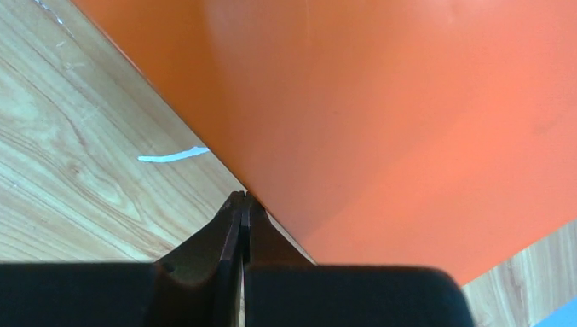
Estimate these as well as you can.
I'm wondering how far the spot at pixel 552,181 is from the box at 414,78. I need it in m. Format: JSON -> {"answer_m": 0.092}
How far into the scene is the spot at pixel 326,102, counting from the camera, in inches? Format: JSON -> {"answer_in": 5.0}
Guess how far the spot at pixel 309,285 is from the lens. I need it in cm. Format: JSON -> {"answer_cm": 3.3}
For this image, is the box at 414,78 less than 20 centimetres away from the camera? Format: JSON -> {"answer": true}
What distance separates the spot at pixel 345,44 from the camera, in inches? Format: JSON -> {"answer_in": 4.7}
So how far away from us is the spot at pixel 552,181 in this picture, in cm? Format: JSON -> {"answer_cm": 17.1}
